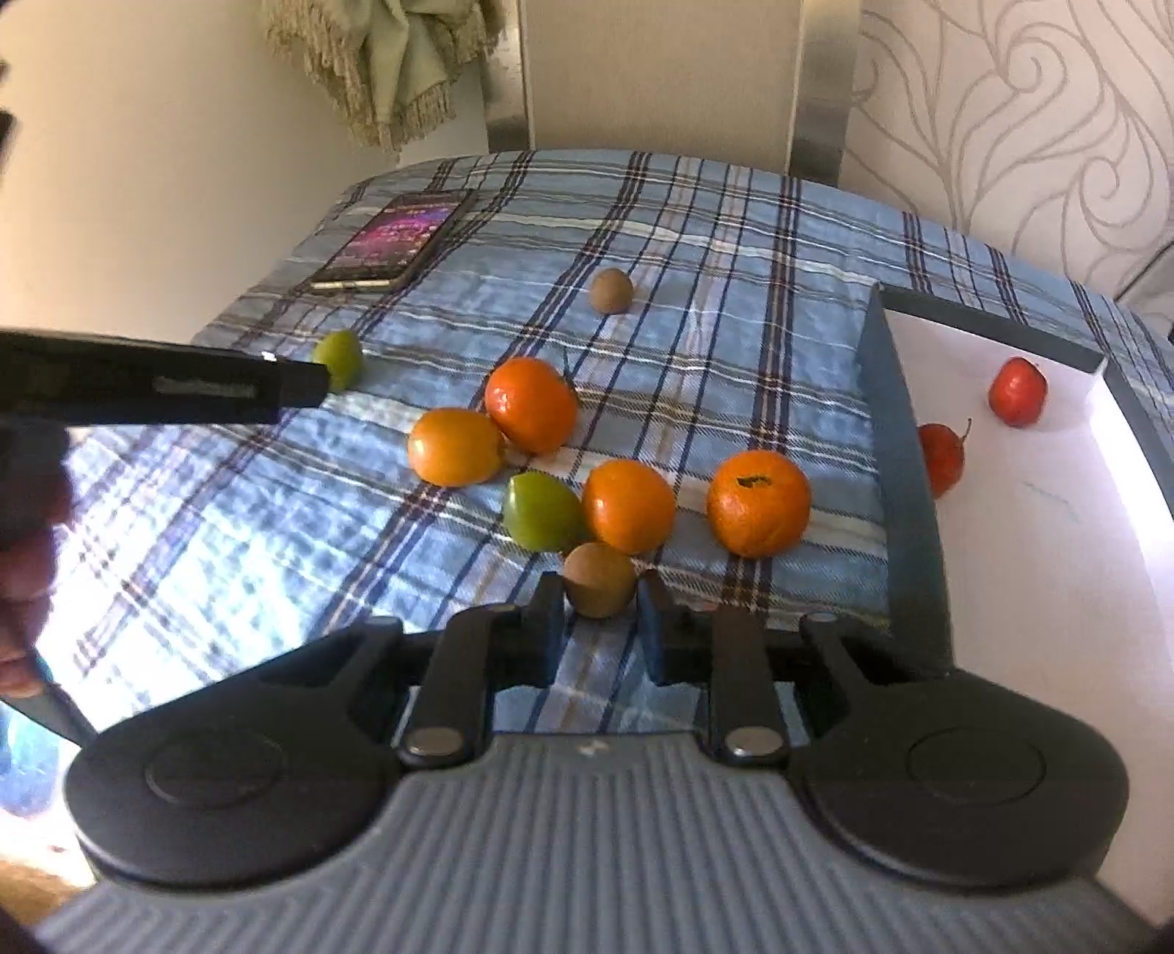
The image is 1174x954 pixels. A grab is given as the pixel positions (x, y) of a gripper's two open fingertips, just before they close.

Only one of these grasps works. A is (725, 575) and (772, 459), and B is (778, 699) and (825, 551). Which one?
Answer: A

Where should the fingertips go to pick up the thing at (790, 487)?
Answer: [[724, 602], [784, 446]]

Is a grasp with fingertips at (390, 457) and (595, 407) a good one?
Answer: Yes

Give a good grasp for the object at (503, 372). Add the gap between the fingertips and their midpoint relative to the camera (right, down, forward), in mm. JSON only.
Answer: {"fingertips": [[395, 481], [588, 395]], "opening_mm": 88, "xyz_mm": [-40, -6, 216]}

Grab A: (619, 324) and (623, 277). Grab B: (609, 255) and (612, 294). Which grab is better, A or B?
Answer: A

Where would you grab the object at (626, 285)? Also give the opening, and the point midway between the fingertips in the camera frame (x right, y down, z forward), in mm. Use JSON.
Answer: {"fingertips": [[579, 290], [644, 307]], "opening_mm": 41, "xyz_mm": [9, -84, 293]}

